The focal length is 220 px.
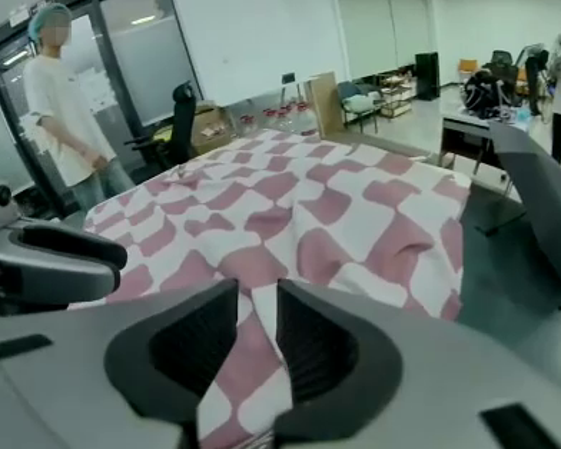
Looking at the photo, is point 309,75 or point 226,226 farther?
point 309,75

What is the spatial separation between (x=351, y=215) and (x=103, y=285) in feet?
0.958

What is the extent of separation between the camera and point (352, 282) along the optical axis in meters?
0.221

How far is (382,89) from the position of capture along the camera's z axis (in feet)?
10.720

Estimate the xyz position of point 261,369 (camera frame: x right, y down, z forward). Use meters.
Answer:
(-0.015, 0.133, 0.187)

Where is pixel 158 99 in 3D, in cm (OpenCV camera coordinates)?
(-155.1, -152.9, 215.2)

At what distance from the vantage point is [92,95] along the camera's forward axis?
170.1cm

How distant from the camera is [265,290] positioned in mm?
239

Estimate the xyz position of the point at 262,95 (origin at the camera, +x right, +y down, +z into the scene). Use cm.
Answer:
(-18.8, -146.7, 215.7)

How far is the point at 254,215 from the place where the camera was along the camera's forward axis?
14.75 inches

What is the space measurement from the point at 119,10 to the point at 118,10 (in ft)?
0.061

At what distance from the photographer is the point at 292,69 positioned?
247.1 cm

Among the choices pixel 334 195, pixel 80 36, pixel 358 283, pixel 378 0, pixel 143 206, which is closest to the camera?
pixel 358 283

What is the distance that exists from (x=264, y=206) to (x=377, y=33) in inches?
180.63

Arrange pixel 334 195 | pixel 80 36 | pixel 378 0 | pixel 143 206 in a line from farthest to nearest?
pixel 378 0, pixel 80 36, pixel 143 206, pixel 334 195

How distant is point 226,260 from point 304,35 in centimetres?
332.2

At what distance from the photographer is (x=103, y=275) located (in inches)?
4.75

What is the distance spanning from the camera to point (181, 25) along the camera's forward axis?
5.384ft

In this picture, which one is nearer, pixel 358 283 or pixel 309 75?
pixel 358 283

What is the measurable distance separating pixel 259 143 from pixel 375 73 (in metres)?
4.116

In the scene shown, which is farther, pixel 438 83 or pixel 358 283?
pixel 438 83

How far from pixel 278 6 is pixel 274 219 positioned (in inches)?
124.12

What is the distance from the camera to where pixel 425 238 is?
0.236 m
